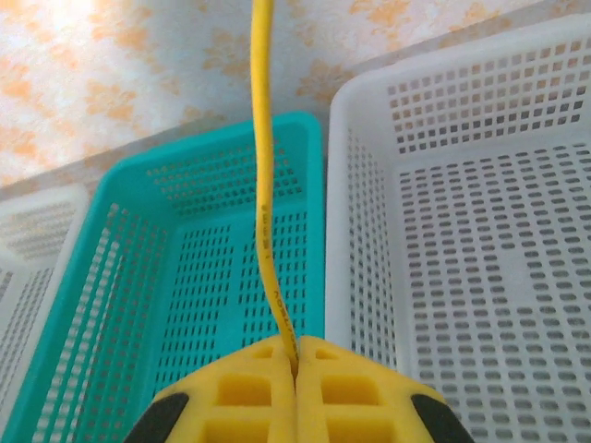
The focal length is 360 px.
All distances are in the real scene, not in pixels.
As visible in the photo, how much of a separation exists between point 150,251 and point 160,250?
0.044ft

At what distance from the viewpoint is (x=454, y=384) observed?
0.274 meters

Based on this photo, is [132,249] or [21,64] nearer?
[21,64]

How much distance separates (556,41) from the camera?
28.5 centimetres

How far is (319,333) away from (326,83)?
0.248 meters

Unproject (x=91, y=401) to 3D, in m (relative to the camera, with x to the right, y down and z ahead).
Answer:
(-0.192, 0.170, 0.331)

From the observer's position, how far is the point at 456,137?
0.361 meters

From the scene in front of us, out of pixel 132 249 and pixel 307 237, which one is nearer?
pixel 307 237

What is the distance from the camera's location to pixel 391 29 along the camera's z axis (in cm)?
31.7

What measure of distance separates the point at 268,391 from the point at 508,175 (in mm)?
348

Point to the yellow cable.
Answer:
(263, 185)

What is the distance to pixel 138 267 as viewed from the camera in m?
0.408

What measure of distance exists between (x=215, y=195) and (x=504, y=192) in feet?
0.997

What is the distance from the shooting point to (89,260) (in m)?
0.362

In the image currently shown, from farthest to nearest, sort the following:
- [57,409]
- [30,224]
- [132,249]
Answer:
1. [30,224]
2. [132,249]
3. [57,409]

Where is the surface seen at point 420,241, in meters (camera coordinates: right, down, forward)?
(0.114, 0.021, 0.339)

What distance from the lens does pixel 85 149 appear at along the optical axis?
42.8 cm

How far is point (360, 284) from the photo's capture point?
0.867 ft
